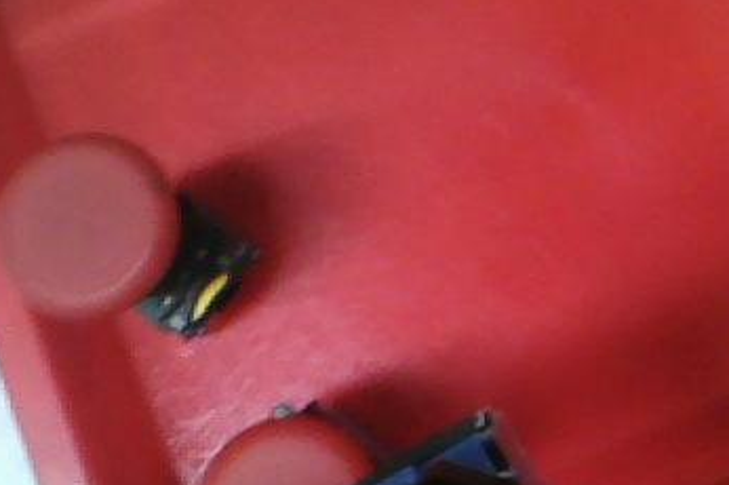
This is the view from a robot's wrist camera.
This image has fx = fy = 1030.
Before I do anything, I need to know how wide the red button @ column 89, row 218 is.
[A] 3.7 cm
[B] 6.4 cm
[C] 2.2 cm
A
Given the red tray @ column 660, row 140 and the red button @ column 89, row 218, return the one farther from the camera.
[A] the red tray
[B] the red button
A
